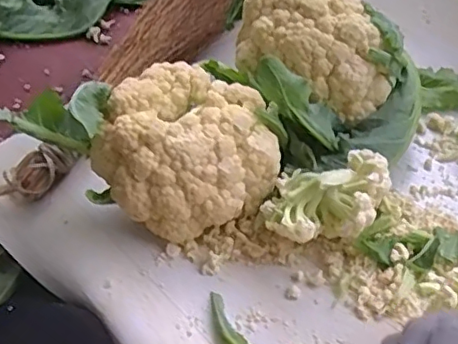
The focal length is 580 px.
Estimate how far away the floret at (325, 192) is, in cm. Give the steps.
Endpoints: (263, 224), (390, 179)
Actual size ≈ 12.9 cm
Size in pixels = sqrt((390 - 263)^2 + (224 - 179)^2) = 135 px
Distance = focal length * actual size / size in pixels = 580 * 12.9 / 135 = 55.4 cm
